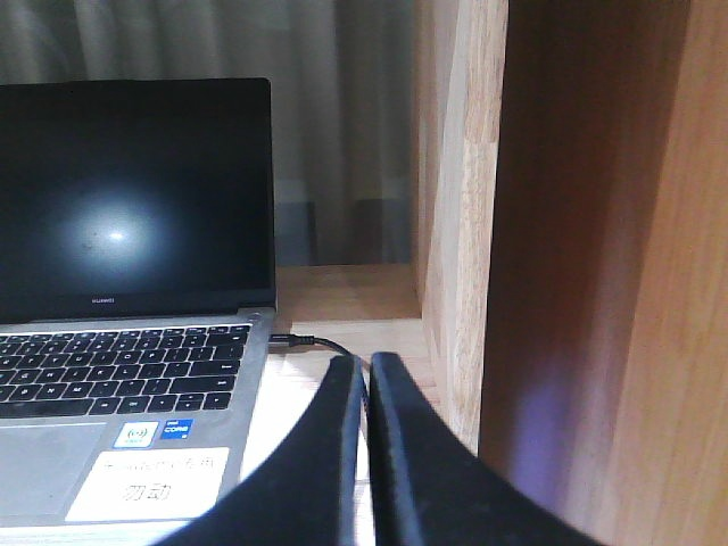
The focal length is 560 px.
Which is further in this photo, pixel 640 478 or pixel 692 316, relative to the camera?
pixel 640 478

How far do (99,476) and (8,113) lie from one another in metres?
0.359

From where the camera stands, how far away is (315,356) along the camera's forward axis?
0.474 m

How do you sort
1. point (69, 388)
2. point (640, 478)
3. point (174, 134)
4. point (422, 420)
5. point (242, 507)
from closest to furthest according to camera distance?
point (242, 507) → point (422, 420) → point (640, 478) → point (69, 388) → point (174, 134)

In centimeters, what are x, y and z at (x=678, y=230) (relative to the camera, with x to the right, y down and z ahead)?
(16.5, -1.3, 29.8)

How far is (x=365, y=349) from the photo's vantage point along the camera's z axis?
480mm

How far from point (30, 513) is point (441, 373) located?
258mm

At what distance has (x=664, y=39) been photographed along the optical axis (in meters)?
0.321

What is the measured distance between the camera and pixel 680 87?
1.011ft

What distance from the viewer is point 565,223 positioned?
0.469 m

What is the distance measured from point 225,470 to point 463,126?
0.244 meters

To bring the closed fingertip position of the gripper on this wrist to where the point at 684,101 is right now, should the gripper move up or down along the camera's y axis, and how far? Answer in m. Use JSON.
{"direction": "up", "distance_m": 0.114}

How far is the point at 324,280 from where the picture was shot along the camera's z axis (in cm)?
61.9

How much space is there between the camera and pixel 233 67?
59.7cm

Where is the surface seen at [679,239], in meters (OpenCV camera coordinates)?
(0.163, -0.009, 0.294)

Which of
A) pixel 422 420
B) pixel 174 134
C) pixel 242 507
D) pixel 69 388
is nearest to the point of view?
pixel 242 507

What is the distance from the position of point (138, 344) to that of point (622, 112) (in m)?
0.408

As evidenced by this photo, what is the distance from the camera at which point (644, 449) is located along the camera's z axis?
356 millimetres

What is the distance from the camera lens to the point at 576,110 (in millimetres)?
440

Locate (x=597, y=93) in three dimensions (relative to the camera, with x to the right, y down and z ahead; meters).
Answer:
(0.163, -0.114, 0.398)

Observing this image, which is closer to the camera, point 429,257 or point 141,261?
point 429,257

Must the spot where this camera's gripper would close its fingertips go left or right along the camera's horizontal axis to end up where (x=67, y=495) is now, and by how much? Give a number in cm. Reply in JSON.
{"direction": "left", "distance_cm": 17.2}

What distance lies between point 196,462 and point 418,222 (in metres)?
0.296

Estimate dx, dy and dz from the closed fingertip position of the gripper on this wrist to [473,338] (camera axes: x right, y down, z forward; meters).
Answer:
(0.063, 0.018, 0.207)

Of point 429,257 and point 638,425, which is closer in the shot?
point 638,425

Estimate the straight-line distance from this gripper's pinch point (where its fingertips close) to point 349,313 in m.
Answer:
0.424

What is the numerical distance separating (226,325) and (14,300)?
0.665 ft
